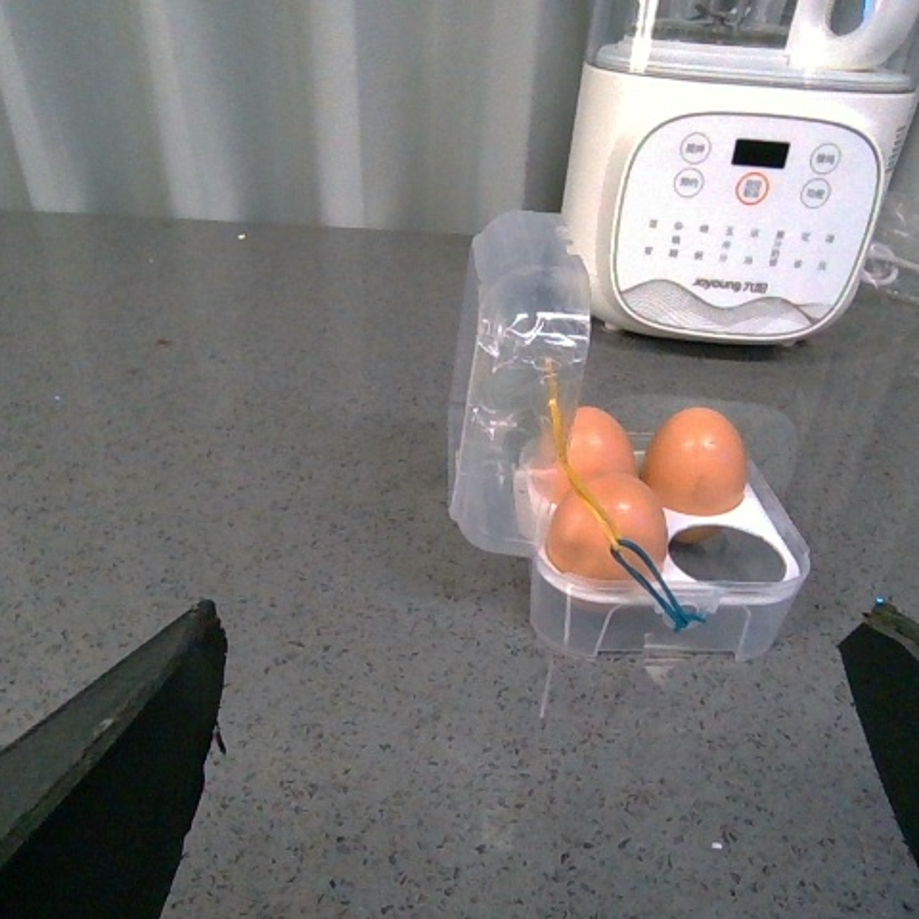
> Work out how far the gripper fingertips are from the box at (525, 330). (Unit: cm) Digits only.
14.5
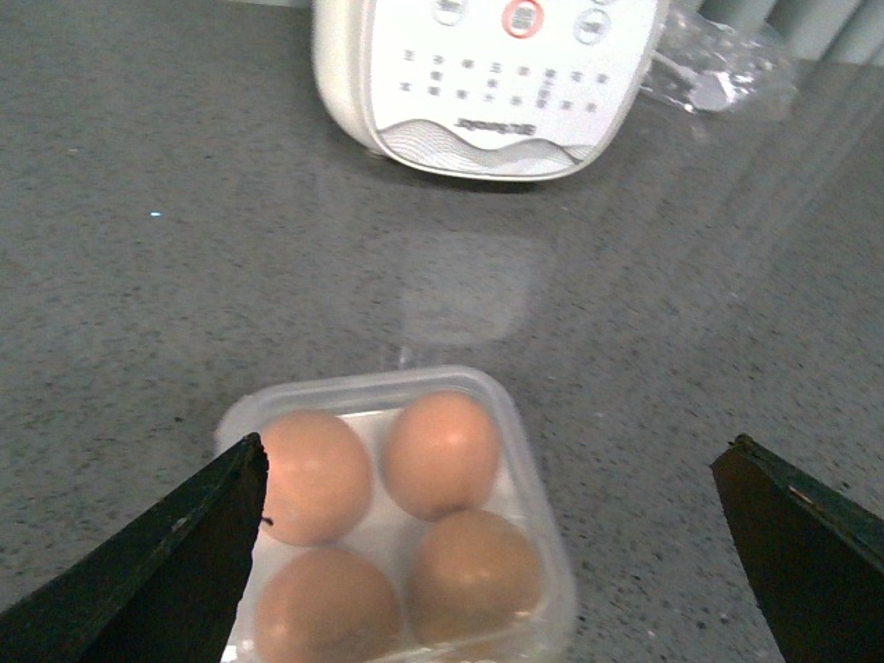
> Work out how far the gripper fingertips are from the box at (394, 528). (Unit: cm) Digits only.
9.4
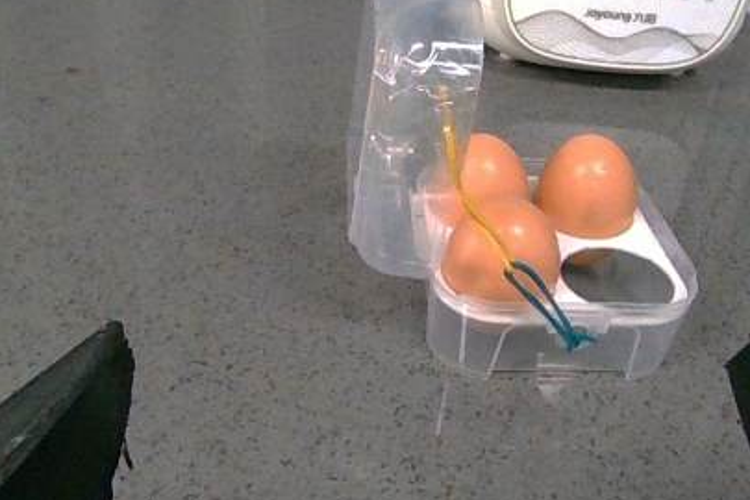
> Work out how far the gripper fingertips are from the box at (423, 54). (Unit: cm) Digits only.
14.5
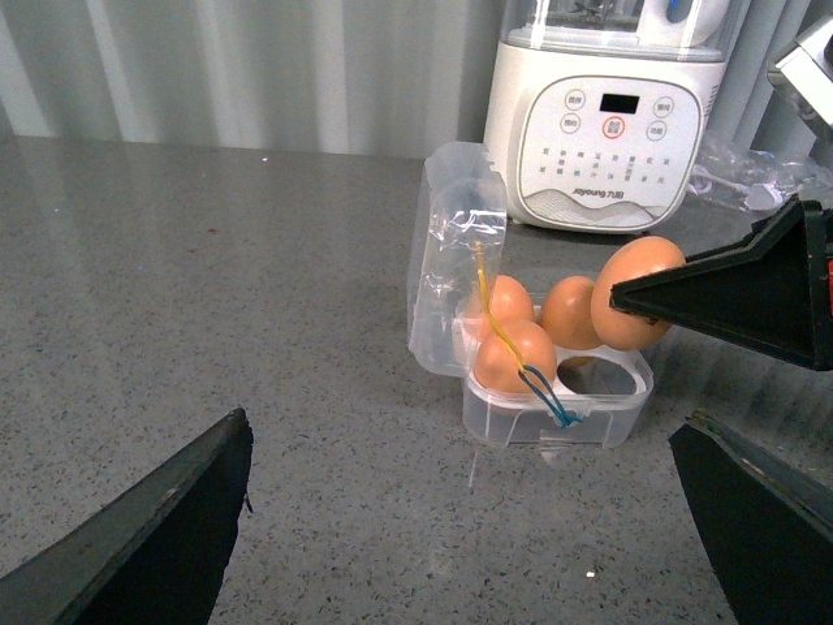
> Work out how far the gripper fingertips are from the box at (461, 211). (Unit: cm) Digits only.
14.6
